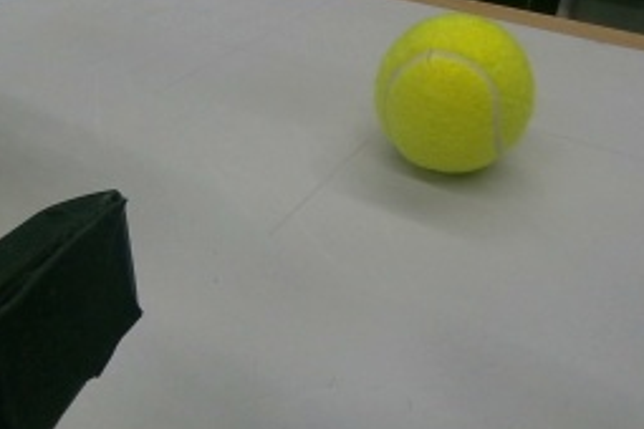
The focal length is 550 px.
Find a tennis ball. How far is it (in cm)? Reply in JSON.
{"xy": [455, 84], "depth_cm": 20.6}
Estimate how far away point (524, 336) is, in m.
0.177
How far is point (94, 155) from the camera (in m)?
0.245
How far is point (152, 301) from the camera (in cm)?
18.0
